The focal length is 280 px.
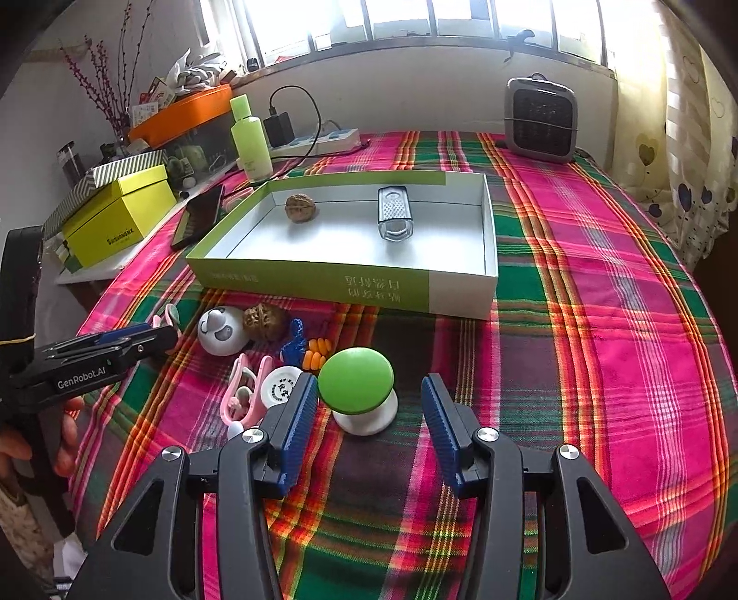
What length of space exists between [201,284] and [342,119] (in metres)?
0.544

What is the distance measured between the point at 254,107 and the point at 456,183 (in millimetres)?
631

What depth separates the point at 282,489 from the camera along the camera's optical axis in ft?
0.212

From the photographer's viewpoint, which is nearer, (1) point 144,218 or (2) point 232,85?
(1) point 144,218

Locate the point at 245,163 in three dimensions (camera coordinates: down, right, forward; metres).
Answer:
(-0.237, -0.198, 0.387)

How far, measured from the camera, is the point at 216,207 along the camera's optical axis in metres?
0.342

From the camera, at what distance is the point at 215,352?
0.533 feet

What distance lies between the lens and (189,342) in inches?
7.56

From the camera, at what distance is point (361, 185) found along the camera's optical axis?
0.883ft

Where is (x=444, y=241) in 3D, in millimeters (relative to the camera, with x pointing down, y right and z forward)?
(-55, 63, 218)

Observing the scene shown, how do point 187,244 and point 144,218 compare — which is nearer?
point 187,244

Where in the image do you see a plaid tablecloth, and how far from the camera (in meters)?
[599, 286], 0.161 meters

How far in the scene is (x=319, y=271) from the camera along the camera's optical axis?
171 mm

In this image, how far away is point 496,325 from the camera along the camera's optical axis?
15.8 cm

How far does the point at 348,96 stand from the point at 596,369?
2.213 feet

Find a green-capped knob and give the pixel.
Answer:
[356, 381]

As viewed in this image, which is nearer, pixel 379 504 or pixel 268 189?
pixel 379 504

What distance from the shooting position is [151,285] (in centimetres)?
26.5

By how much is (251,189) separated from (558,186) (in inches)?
15.87

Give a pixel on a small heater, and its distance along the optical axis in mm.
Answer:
(540, 119), 285 mm
